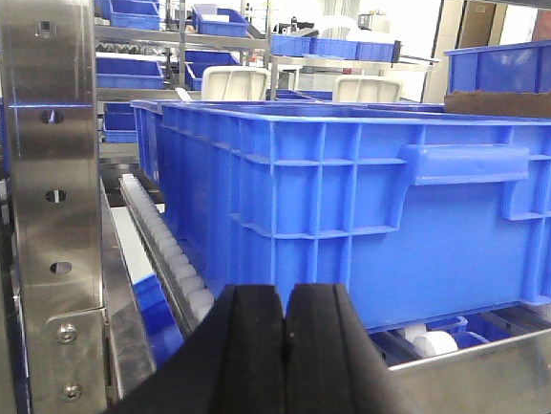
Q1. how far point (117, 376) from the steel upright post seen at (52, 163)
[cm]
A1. 13.8 centimeters

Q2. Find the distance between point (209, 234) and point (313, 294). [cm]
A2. 31.0 centimeters

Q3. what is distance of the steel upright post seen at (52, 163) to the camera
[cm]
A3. 29.7 centimeters

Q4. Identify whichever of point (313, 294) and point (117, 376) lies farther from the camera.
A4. point (117, 376)

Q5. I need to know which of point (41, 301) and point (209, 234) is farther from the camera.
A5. point (209, 234)

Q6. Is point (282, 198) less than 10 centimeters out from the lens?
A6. nope

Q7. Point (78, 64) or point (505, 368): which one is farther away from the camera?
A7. point (505, 368)

